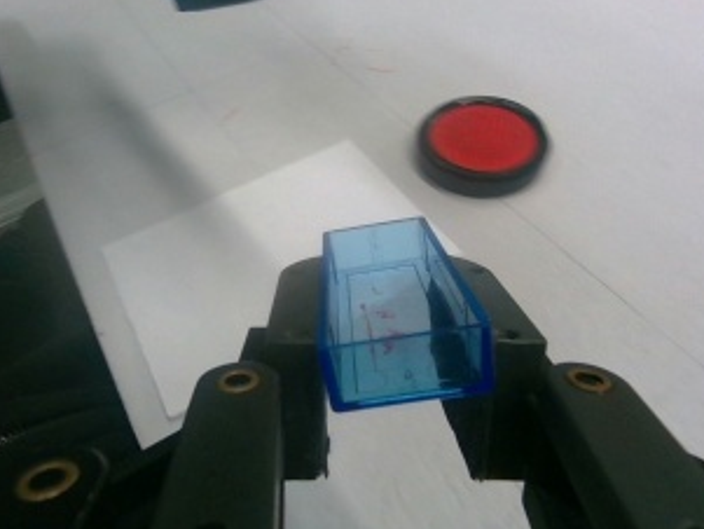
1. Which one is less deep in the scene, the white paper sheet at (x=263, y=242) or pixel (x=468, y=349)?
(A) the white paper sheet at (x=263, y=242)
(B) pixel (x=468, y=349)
(B) pixel (x=468, y=349)
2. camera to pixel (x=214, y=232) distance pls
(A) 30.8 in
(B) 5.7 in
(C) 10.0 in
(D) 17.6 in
(C) 10.0 in
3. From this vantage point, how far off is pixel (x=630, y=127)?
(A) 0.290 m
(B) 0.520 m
(A) 0.290 m
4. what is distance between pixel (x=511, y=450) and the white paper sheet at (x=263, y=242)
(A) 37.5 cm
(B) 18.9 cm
(B) 18.9 cm
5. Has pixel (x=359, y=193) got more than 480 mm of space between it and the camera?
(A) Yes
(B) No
(B) No
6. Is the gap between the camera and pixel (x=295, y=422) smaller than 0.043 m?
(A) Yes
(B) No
(B) No
